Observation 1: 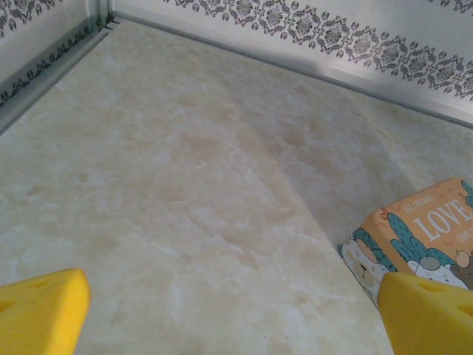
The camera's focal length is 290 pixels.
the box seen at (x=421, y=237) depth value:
0.281 m.
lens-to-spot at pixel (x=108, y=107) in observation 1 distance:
0.398 m.
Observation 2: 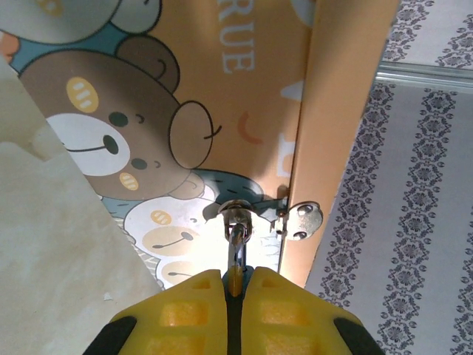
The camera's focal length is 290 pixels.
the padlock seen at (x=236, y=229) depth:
0.090 m.
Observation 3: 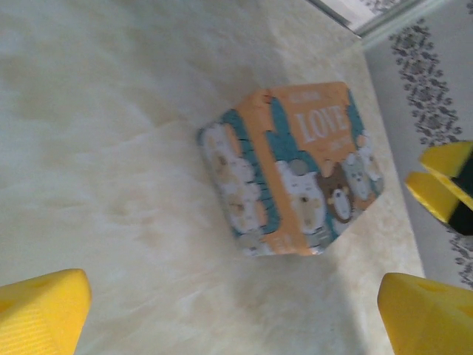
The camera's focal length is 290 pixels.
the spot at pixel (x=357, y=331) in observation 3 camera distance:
0.343 m.
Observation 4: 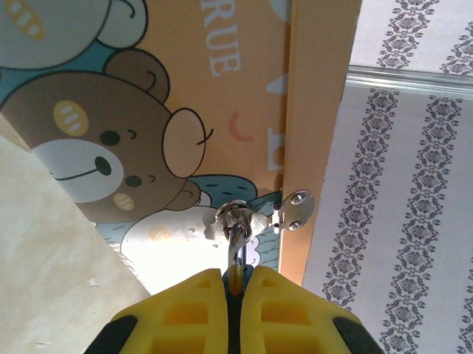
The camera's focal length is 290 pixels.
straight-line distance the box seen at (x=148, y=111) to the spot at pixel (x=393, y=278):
0.717 m.
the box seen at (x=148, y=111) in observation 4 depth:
0.065 m.
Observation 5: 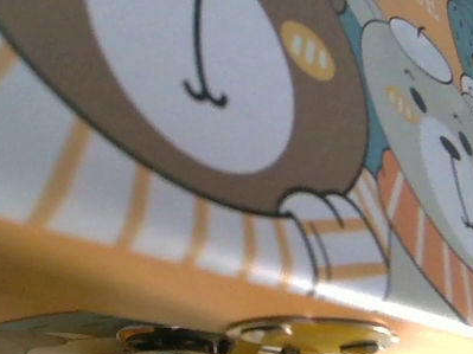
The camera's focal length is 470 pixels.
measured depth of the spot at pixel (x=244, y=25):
0.057 m.
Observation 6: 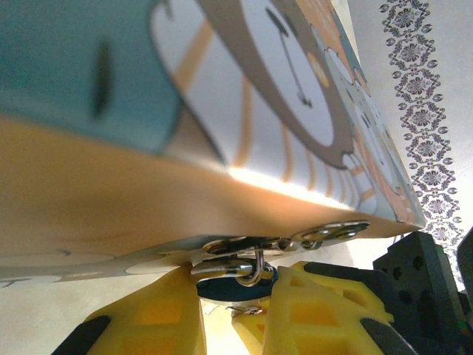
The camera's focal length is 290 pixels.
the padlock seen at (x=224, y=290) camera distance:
0.081 m.
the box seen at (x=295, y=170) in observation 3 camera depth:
0.215 m.
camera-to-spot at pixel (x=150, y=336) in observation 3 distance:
0.189 m.
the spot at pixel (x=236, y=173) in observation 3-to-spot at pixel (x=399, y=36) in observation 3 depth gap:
0.381 m.
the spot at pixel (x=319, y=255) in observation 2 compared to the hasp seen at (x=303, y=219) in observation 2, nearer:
The hasp seen at (x=303, y=219) in observation 2.
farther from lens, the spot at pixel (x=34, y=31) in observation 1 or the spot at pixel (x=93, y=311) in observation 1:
The spot at pixel (x=34, y=31) in observation 1.
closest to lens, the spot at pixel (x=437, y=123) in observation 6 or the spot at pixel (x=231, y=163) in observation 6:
The spot at pixel (x=231, y=163) in observation 6.
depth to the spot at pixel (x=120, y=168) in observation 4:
0.076 m.
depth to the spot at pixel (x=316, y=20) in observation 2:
0.051 m.
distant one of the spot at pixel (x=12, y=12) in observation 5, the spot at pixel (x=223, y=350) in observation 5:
The spot at pixel (x=223, y=350) in observation 5.
